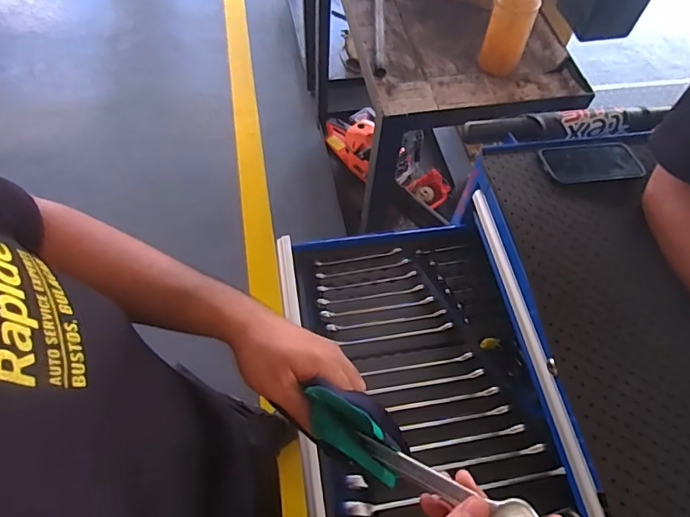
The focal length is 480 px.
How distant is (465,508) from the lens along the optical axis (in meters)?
0.343

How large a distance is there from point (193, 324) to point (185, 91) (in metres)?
1.979

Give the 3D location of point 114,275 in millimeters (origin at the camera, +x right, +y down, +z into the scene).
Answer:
(-205, 16, 432)

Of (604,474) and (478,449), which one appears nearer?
(604,474)

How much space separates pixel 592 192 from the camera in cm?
68.8

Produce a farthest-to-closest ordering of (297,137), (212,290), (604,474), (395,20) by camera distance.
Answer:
(297,137) > (395,20) > (604,474) > (212,290)

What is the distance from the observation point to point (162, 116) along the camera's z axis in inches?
84.37

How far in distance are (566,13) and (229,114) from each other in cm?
138.6

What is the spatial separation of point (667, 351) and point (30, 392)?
0.647 metres

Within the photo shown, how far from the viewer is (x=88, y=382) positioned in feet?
0.905

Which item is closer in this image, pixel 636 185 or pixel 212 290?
pixel 212 290

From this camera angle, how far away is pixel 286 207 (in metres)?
2.158

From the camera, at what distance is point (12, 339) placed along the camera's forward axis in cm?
24.4

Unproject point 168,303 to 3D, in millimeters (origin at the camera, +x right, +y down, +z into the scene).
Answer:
(-161, 41, 441)

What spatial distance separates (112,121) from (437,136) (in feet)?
4.679

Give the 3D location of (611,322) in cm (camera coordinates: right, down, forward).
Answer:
(33.7, 8.1, 59.4)

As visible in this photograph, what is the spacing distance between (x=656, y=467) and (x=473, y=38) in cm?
102.8

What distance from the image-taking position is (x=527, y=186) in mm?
682

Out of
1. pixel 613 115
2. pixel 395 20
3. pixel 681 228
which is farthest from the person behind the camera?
pixel 395 20

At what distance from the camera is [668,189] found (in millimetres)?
614

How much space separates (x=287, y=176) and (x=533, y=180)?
5.082 feet

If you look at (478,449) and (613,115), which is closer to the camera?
(478,449)

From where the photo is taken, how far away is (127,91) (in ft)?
6.996
